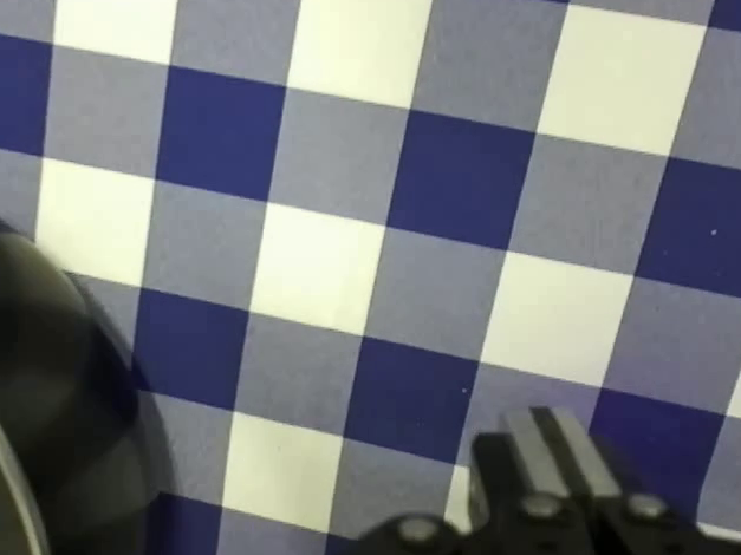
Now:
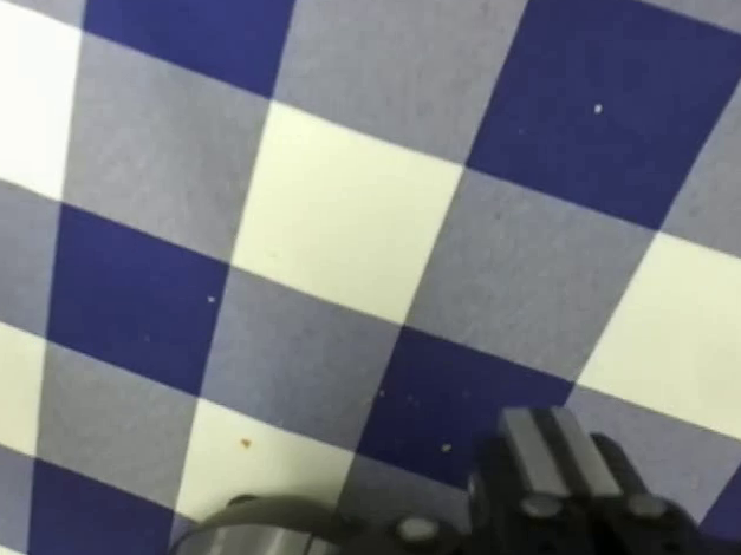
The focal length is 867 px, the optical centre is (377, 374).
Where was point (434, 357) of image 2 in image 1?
[624, 408]
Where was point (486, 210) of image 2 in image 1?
[650, 302]
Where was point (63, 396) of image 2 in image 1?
[353, 479]
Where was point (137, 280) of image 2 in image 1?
[413, 384]
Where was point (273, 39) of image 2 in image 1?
[508, 217]
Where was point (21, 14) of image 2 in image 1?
[347, 222]
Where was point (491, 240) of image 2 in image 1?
[655, 323]
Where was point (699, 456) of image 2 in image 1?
out of view
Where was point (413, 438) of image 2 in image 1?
hidden
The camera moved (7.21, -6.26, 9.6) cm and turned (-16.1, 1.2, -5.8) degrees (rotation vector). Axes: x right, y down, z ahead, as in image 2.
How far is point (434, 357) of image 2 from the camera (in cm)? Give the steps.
In image 1: (624, 408)
Lens distortion: small
With the camera's turn undone = (624, 408) rotated by (16.1, -1.2, 5.8) degrees = (618, 186)
Parallax in x = 618 - 434 = 184 px
Pixels from centre = 618 - 377 = 241 px
Depth = (focal length · move right - pixels from centre · move ahead) / parallax = (867 · 7.21 - 241 · 9.6) / 184 = (6251.07 - 2313.6) / 184 = 3937.47 / 184 = 21.4 cm
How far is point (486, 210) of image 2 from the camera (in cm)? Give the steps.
In image 1: (650, 302)
Lens distortion: small
With the camera's turn undone = (650, 302) rotated by (16.1, -1.2, 5.8) degrees = (665, 75)
Parallax in x = 665 - 486 = 179 px
Pixels from centre = 665 - 377 = 288 px
Depth = (focal length · move right - pixels from centre · move ahead) / parallax = (867 · 7.21 - 288 · 9.6) / 179 = (6251.07 - 2764.8) / 179 = 3486.27 / 179 = 19.5 cm
